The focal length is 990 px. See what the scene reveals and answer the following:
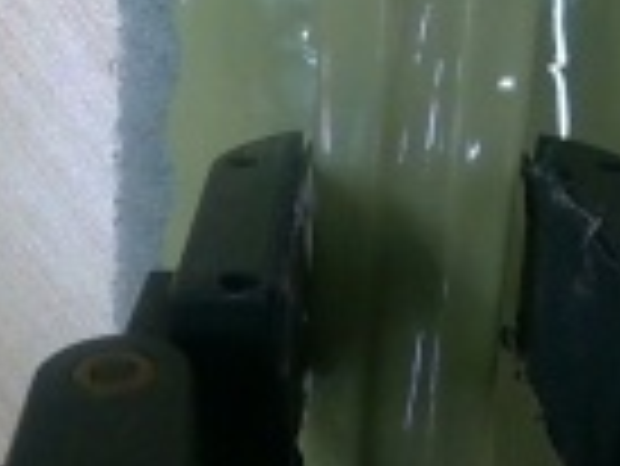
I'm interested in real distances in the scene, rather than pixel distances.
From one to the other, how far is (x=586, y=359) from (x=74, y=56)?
10.0 centimetres

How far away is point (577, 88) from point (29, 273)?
0.10m

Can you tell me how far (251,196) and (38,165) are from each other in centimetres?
7.9

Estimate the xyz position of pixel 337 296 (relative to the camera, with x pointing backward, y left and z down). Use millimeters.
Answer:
(-98, -3, 6)

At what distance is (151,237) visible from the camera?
0.523ft

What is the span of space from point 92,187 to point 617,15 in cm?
8.7

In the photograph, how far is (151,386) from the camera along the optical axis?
71 mm

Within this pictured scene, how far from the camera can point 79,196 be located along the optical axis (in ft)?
0.52

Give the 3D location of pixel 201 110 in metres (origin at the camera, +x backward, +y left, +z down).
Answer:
(-0.119, 0.013, -0.015)

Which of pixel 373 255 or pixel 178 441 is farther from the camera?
pixel 373 255

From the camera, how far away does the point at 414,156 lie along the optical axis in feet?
0.31

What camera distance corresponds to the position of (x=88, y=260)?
16.2cm

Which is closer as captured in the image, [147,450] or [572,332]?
[147,450]

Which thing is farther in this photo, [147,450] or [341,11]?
[341,11]

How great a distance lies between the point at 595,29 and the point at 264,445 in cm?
6.1

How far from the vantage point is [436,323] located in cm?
9.7

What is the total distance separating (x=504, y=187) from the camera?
0.310 feet

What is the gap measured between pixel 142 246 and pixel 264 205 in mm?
76

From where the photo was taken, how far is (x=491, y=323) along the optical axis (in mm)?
96

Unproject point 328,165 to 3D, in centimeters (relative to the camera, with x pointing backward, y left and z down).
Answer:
(-9.6, -0.2, -0.7)

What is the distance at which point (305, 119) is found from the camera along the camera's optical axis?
10.6 centimetres
